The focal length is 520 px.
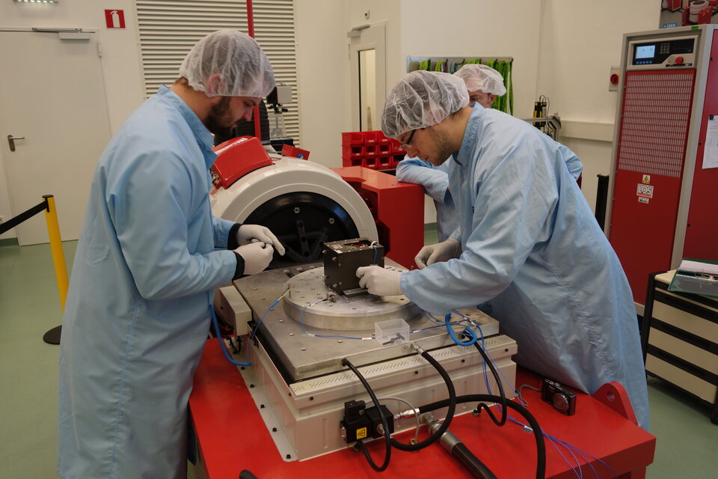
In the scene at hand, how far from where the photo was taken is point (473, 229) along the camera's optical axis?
4.24ft

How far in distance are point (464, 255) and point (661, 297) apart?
1.70m

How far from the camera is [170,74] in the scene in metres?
5.25

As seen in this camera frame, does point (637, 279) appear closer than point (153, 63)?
Yes

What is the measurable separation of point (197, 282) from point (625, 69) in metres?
2.92

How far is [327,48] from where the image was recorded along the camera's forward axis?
568 centimetres

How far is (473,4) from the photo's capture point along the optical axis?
15.5 feet

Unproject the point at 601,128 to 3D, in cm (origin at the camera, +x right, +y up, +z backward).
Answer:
(203, 93, -436)

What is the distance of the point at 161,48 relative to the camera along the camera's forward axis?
5133 millimetres

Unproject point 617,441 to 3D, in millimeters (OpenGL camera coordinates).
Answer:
(515, -404, -1040)

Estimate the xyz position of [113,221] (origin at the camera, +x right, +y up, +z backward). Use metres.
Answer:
(-0.49, 0.04, -1.04)

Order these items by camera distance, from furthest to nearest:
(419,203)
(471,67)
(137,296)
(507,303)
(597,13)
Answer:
(597,13) → (471,67) → (419,203) → (507,303) → (137,296)

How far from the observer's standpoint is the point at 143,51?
5074mm

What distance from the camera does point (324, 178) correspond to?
5.76 ft

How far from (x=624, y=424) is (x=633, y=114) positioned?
2446 millimetres

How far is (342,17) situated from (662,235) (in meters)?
4.07

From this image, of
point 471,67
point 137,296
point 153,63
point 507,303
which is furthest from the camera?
point 153,63

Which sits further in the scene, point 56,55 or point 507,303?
point 56,55

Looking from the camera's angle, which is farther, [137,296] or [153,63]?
[153,63]

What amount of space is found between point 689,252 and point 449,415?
261 cm

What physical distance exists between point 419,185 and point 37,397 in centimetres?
214

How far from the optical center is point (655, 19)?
3.88 metres

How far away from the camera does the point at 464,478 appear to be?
3.07 ft
